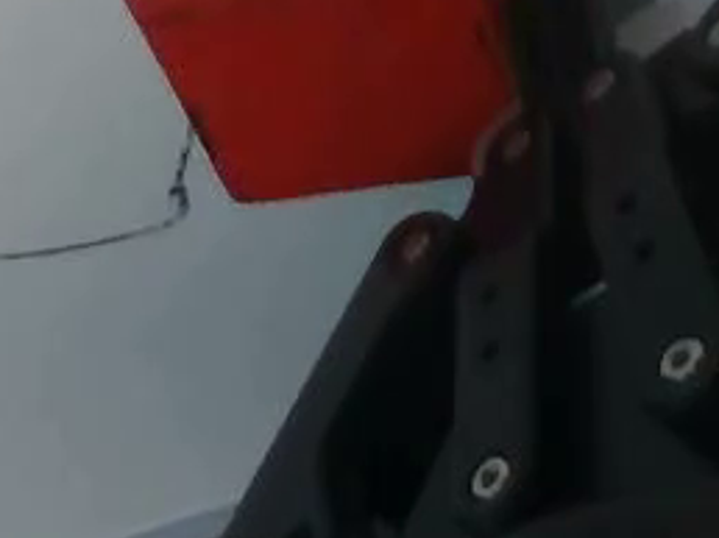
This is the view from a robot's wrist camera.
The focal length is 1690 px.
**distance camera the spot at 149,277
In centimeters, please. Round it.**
Roughly 38 centimeters.

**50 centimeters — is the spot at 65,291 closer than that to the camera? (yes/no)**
Yes.

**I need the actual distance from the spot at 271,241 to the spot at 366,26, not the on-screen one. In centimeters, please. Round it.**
Roughly 15 centimeters.

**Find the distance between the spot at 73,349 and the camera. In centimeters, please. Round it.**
Roughly 40 centimeters.

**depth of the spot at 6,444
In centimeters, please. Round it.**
Roughly 44 centimeters.

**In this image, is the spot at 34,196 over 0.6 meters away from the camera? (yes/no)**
No.

